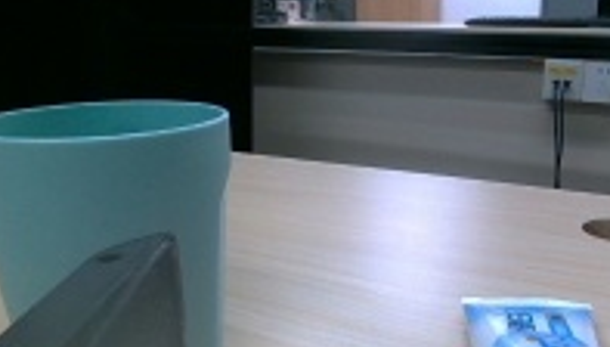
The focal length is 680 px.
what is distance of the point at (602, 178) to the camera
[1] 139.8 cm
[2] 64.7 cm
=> 1
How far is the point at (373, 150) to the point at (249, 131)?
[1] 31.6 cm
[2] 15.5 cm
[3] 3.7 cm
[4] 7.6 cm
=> 1
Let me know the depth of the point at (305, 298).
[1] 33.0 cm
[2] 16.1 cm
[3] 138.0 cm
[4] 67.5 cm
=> 1
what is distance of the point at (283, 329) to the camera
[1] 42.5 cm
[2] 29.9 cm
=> 2
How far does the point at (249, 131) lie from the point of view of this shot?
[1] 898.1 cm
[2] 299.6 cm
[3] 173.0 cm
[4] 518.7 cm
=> 3
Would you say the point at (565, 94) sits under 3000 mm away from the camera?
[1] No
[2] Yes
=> 2
